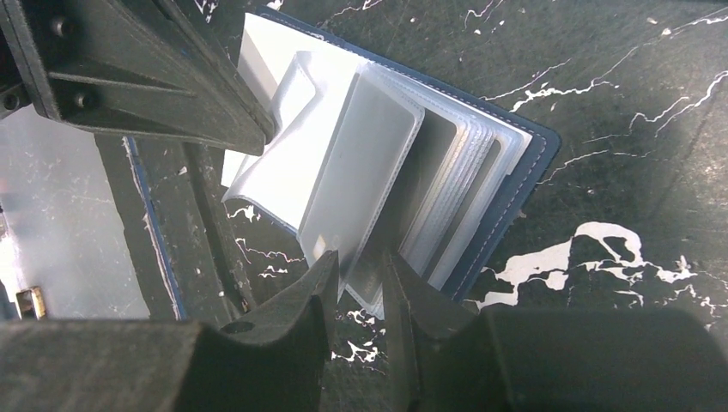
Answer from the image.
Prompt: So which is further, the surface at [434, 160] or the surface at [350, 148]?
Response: The surface at [350, 148]

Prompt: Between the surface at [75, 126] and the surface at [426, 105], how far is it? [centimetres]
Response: Around 14.0 cm

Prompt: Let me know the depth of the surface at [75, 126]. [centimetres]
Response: Around 14.9 cm

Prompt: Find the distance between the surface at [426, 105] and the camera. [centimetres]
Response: Around 13.1 cm

